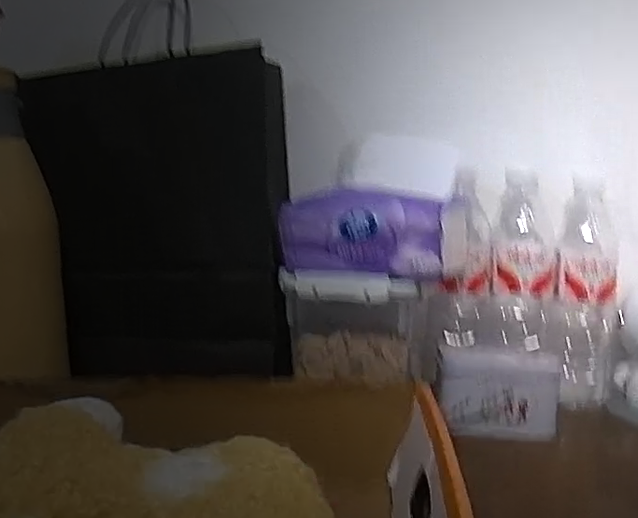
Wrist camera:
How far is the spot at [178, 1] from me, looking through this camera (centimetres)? 69.6 cm.
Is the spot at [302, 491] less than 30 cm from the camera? Yes.
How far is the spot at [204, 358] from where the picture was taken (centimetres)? 60.2 cm.
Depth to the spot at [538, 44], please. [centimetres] 66.0 cm.
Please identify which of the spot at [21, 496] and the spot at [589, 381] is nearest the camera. The spot at [21, 496].
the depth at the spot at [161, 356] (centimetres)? 60.9 cm.
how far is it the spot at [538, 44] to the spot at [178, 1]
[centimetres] 36.2 cm.
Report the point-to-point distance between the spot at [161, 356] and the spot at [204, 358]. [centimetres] 4.1 cm.
